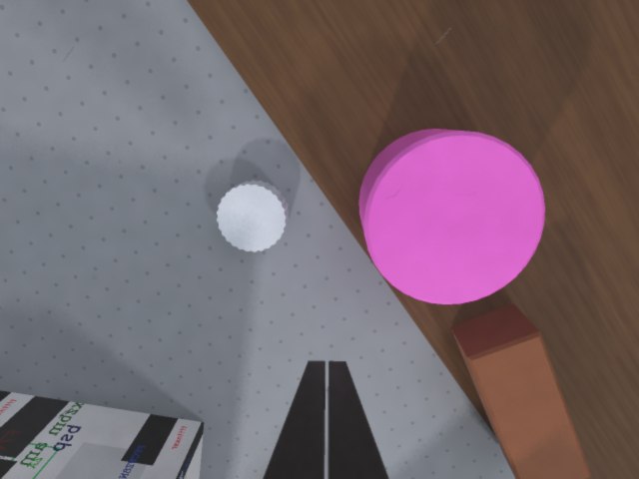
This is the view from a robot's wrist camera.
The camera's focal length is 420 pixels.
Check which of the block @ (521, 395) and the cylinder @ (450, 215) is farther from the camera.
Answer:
block
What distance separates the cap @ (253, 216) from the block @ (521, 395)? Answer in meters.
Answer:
0.125
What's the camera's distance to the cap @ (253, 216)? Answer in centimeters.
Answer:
16.5
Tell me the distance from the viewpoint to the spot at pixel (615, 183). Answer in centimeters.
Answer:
16.4
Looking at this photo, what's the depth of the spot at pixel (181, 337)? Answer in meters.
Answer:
0.193
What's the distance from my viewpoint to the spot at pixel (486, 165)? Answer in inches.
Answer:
5.0
